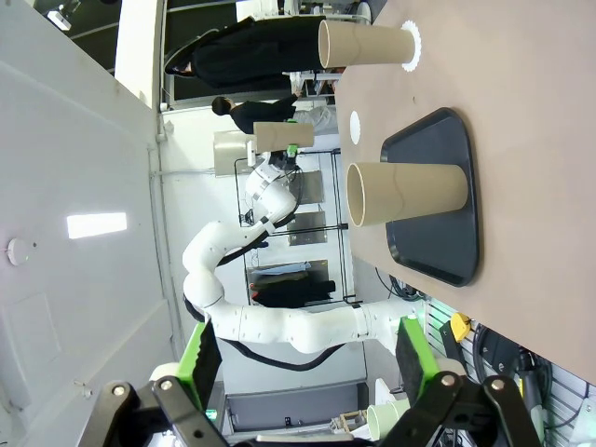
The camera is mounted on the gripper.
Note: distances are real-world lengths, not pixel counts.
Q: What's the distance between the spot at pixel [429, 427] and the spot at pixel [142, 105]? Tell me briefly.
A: Best guess: 4.64 meters.
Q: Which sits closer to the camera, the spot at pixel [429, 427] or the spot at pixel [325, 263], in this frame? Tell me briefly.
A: The closer one is the spot at pixel [429, 427].
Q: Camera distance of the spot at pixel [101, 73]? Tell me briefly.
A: 2.73 meters from the camera.
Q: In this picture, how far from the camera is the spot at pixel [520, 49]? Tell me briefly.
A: About 0.27 meters from the camera.
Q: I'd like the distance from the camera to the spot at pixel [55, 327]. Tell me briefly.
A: Approximately 1.90 meters.
